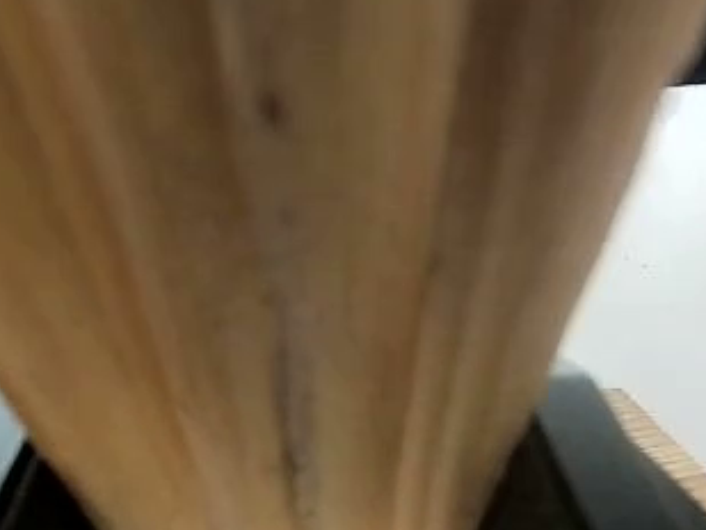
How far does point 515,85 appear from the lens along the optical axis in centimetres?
4.9

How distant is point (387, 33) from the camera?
45mm

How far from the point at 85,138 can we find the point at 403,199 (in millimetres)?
23

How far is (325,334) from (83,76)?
0.03 metres

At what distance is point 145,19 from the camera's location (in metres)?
0.04

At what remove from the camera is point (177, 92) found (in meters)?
0.05

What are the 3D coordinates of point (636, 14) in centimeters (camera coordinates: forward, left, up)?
(4.8, -1.9, 1.6)

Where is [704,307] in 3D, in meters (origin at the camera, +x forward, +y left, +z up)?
(0.433, -0.212, -0.026)

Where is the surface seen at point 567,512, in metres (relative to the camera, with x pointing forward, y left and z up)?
(0.062, -0.019, -0.022)

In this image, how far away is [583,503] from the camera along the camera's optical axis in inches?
2.45

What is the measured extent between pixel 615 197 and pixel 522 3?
0.02 m

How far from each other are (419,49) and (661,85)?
2.0cm

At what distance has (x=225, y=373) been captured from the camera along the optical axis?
5.9 centimetres

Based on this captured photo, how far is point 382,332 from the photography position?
5.8cm

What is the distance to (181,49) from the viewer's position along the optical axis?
4.5 centimetres

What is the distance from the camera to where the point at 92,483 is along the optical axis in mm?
65
